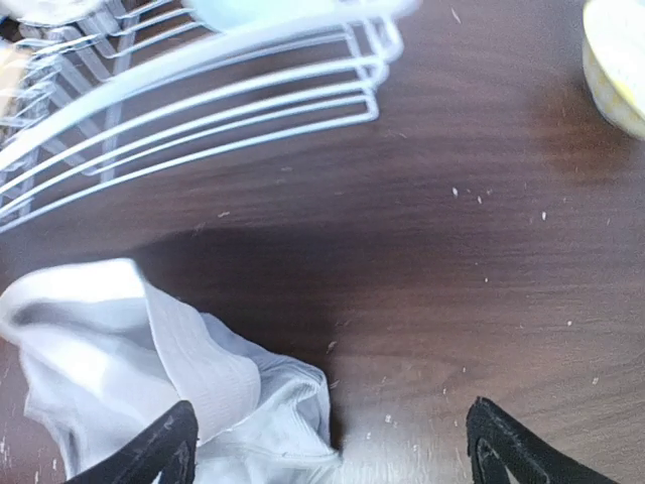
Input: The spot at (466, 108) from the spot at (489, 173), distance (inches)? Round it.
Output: Around 2 in.
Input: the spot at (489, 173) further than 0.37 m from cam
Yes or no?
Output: No
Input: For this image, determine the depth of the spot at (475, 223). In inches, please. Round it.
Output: It's roughly 8 in from the lens.
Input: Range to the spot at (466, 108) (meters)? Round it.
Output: Its depth is about 0.21 m.
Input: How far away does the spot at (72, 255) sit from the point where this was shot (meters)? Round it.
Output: It's about 0.24 m away.
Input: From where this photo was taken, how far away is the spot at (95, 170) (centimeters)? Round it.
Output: The depth is 25 cm.
